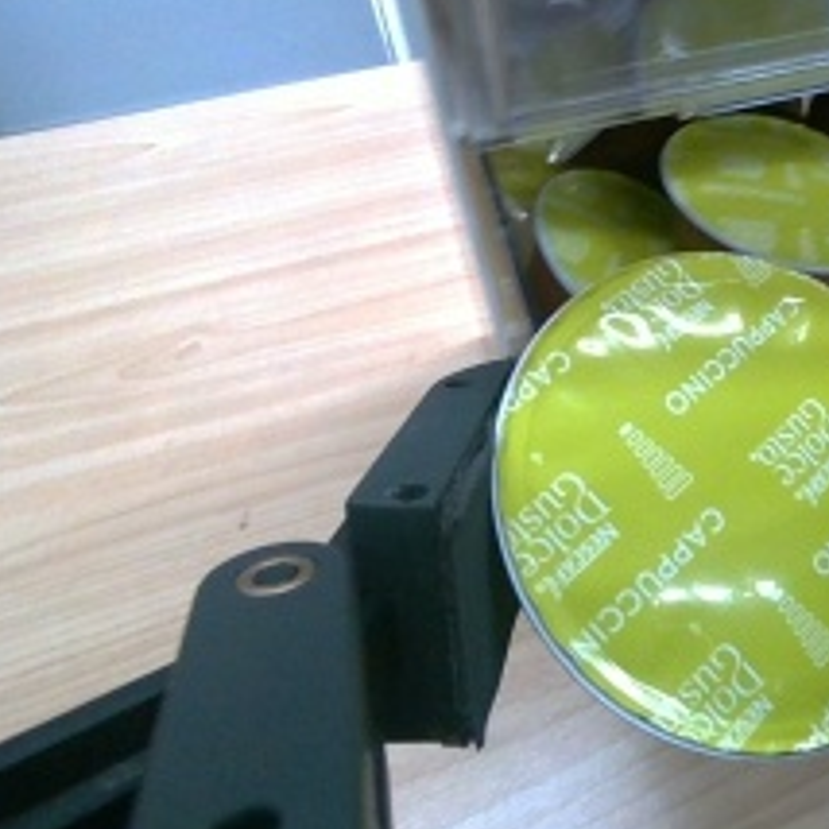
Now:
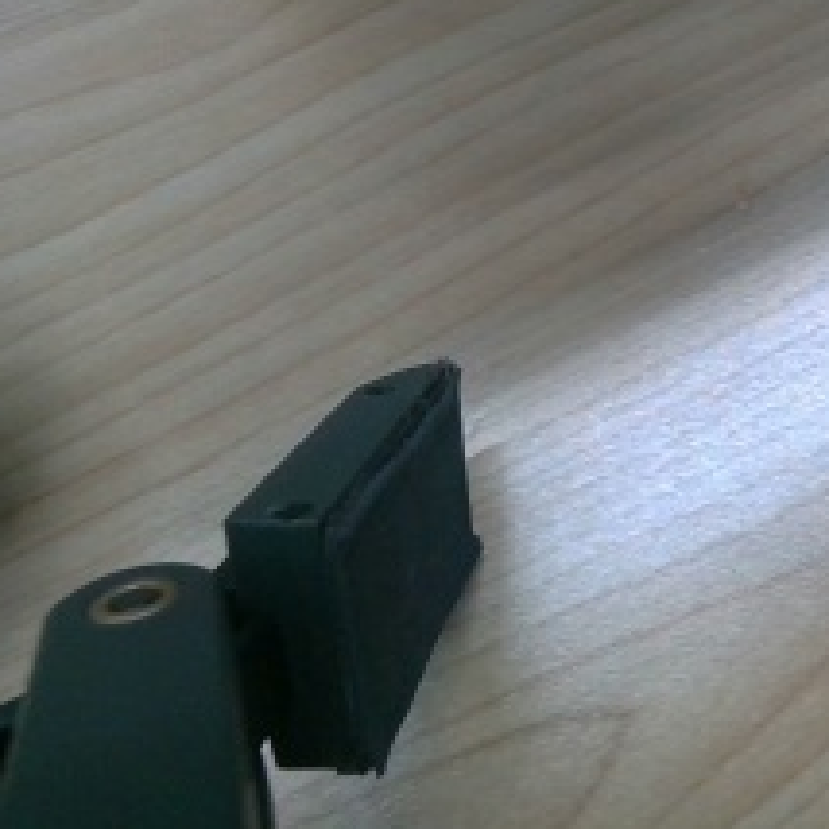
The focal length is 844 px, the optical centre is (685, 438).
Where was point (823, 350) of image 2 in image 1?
out of view
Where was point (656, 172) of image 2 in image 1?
out of view
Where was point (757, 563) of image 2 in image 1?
out of view
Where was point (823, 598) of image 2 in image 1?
out of view
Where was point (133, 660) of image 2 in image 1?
on the gripper
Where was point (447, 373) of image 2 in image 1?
on the gripper
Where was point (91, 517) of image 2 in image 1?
out of view
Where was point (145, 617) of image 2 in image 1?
on the gripper
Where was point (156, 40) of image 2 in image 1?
[525, 674]
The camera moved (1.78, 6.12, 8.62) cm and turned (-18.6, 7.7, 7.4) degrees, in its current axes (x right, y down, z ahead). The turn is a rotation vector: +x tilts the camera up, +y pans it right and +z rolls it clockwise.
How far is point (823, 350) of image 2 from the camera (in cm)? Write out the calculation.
Same point in image 1: out of view, so can't triangulate
Estimated depth ≈ 11.7 cm
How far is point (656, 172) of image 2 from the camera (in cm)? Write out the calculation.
Same point in image 1: out of view, so can't triangulate
Estimated depth ≈ 12.8 cm
